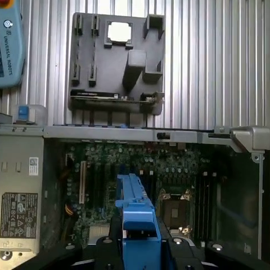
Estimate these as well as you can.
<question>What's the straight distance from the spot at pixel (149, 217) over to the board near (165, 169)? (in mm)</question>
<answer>374 mm</answer>
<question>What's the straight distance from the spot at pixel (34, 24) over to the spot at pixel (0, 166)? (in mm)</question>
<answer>339 mm</answer>
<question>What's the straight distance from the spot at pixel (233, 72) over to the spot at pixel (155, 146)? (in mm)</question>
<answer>255 mm</answer>
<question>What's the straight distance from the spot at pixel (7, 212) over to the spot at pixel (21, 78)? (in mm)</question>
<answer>284 mm</answer>
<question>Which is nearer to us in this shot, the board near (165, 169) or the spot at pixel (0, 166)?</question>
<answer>The spot at pixel (0, 166)</answer>
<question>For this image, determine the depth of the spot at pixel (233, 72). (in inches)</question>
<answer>20.7 in</answer>
